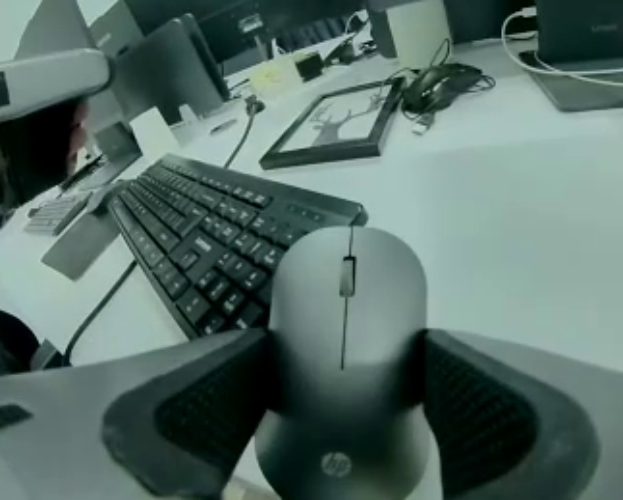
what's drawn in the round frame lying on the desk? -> the frame is actually rectangular, and it shows an antlered animal that looks like a deer.
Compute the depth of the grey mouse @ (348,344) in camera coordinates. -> Roughly 4.3 in.
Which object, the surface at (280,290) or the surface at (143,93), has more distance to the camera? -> The surface at (143,93).
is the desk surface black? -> no, it's white
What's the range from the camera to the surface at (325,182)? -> Roughly 10.9 in.
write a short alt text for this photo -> a gripper holds a computer mouse above a white desk with a keyboard, a picture frame and other office gear.
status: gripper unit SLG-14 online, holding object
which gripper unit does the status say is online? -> SLG-14
